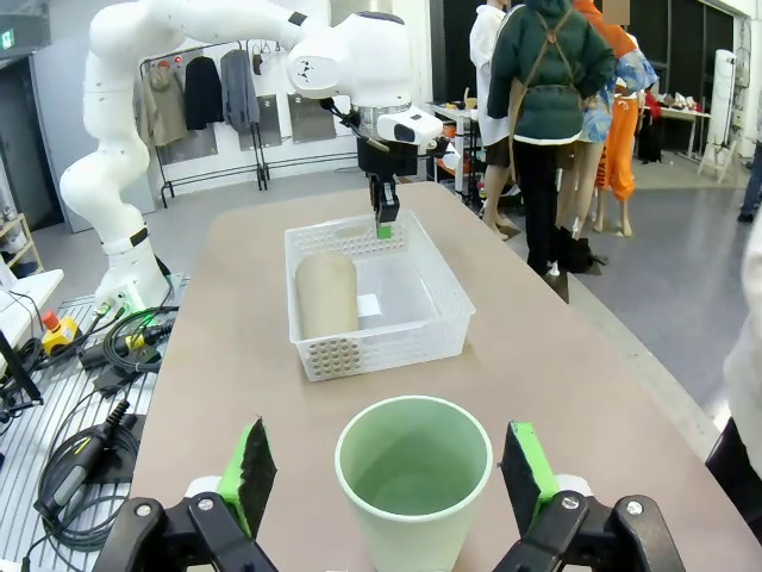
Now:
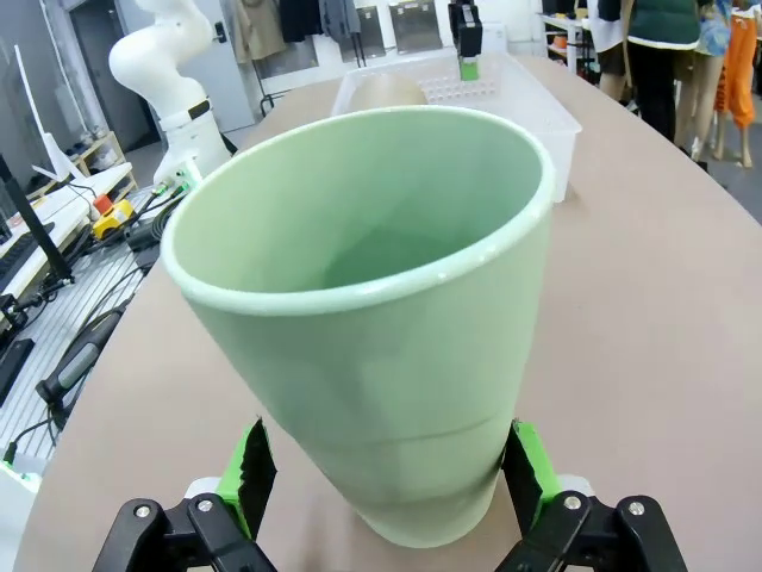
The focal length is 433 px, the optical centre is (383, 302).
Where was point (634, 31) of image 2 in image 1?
[519, 130]
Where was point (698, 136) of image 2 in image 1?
[579, 217]
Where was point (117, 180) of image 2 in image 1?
[51, 289]
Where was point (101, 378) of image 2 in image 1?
hidden
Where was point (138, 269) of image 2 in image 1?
[97, 391]
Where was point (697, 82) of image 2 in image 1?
[578, 166]
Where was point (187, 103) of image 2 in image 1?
[128, 230]
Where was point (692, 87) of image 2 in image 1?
[573, 171]
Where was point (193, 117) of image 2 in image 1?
[134, 244]
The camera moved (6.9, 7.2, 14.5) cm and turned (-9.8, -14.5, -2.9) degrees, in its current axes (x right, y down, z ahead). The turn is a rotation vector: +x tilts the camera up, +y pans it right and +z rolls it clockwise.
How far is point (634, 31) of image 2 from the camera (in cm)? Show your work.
In image 1: (519, 130)
Lens distortion: too large to triangulate
Estimated depth ≈ 127.5 cm
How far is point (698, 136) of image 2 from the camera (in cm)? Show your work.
In image 1: (579, 217)
Lens distortion: too large to triangulate
Estimated depth ≈ 166.3 cm
